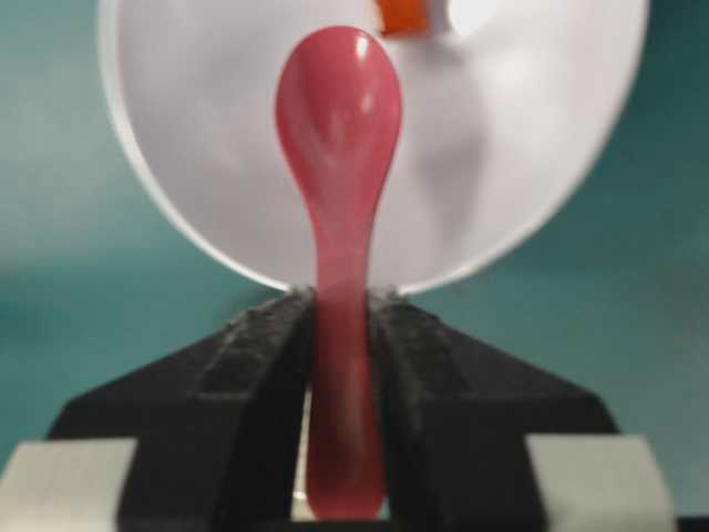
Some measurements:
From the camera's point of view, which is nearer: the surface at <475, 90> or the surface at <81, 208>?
surface at <475, 90>

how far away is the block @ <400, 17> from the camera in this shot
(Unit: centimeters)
23.0

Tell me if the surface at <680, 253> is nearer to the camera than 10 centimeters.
No.

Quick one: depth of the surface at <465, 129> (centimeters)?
23.6

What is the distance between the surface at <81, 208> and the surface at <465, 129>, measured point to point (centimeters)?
18.1

